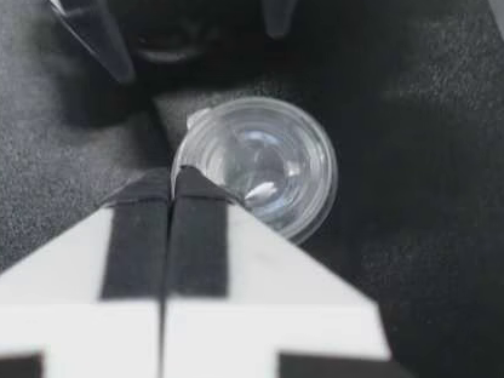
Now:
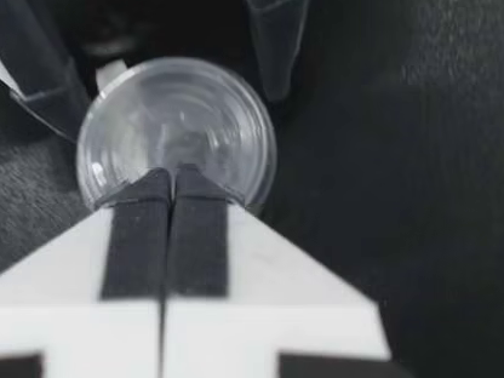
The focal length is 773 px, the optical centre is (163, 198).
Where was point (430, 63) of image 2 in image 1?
[471, 124]
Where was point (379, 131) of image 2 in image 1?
[426, 178]
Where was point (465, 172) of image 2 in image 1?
[498, 216]
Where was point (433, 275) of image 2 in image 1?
[468, 301]
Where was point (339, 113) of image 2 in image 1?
[393, 161]
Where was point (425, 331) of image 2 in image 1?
[460, 347]
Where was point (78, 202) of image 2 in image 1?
hidden
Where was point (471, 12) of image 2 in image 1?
out of view
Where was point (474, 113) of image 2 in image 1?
out of view
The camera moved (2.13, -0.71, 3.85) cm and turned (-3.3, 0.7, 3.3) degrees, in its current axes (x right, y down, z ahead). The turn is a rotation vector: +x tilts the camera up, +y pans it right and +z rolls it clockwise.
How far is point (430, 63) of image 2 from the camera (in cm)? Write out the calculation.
Same point in image 1: (471, 124)
Lens distortion: small
With the camera's turn undone = (471, 124) rotated by (3.3, -0.7, -3.3) degrees = (456, 62)
Shift in x = 456 - 430 = 26 px
Pixels from centre = 456 - 163 = 293 px
Depth = (focal length * move right - pixels from centre * move ahead) / shift = (773 * 2.13 - 293 * 3.85) / 26 = (1646.49 - 1128.05) / 26 = 518.44 / 26 = 19.9 cm
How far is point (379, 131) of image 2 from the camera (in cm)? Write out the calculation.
Same point in image 1: (426, 178)
Lens distortion: small
With the camera's turn undone = (426, 178) rotated by (3.3, -0.7, -3.3) degrees = (414, 119)
Shift in x = 414 - 379 = 35 px
Pixels from centre = 414 - 163 = 251 px
Depth = (focal length * move right - pixels from centre * move ahead) / shift = (773 * 2.13 - 251 * 3.85) / 35 = (1646.49 - 966.35) / 35 = 680.14 / 35 = 19.4 cm
